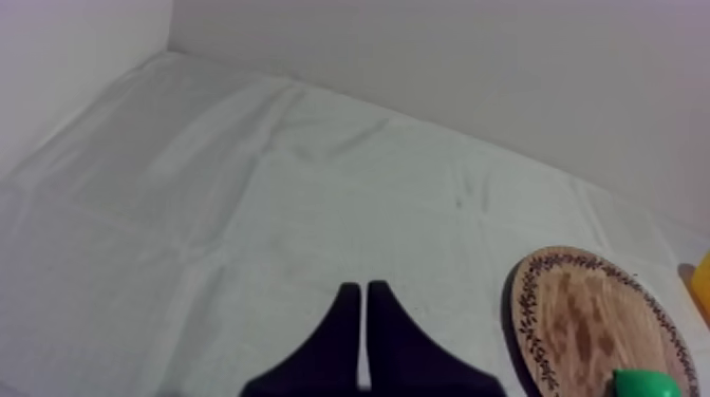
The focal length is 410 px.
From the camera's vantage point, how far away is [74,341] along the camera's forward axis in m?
0.24

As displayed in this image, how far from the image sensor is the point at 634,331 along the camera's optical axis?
41.5cm

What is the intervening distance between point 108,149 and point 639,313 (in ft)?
2.32

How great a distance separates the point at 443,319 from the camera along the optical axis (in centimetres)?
36.8

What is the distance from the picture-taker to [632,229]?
62.8 cm

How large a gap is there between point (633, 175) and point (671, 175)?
4.37 inches

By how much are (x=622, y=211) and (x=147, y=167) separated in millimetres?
795

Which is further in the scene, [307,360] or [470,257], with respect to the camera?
[470,257]

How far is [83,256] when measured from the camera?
0.978ft

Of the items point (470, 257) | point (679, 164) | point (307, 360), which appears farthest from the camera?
point (679, 164)

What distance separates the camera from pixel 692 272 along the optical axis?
598 millimetres

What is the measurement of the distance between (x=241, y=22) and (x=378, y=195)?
38.7cm

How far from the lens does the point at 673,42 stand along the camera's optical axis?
538 mm

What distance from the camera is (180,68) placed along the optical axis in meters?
0.60

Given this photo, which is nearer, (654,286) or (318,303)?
(318,303)

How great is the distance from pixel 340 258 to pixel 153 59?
488 millimetres

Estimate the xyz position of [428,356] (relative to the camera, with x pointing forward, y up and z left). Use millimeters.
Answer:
(77, -31, -15)

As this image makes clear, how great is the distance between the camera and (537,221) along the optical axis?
55.0 centimetres

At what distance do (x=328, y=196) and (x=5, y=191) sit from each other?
0.37 metres

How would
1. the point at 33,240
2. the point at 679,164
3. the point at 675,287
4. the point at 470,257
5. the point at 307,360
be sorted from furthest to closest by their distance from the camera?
the point at 679,164 > the point at 675,287 > the point at 470,257 > the point at 33,240 > the point at 307,360

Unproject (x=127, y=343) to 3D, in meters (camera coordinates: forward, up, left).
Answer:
(0.258, -0.106, 0.170)

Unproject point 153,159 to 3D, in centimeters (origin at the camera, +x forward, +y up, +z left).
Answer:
(41.9, 4.7, 22.6)
